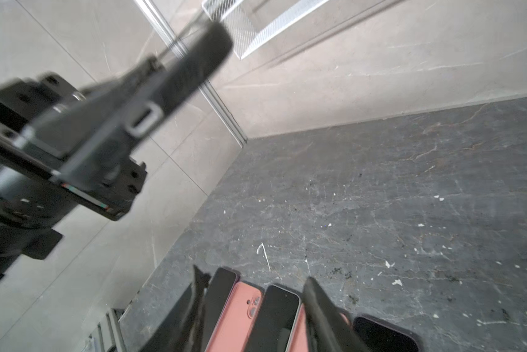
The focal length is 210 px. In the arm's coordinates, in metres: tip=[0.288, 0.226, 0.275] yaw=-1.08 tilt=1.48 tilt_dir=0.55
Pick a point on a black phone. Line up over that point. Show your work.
Black phone: at (272, 326)
Spot straight below the gripper: below the picture
Offset right in the picture ≈ -0.129 m
Offset up in the picture ≈ 0.095 m
Picture right, in the arm's axes = (cos(yaw), sin(yaw)) = (cos(-1.08), sin(-1.08)) = (0.471, -0.882)
Picture up, in the arm's axes = (-sin(yaw), cos(yaw)) = (0.882, 0.471)
Move = offset right · picture right + offset up · picture up = -0.129 · (0.471, -0.882) + 0.095 · (0.882, 0.471) = (0.023, 0.159) m
New position = tip + move = (0.288, 0.226) + (0.023, 0.159) = (0.311, 0.385) m
Length of the move = √(0.023² + 0.159²) = 0.161 m
Lined up already (within 0.02 m)? 0.161 ≥ 0.02, so no
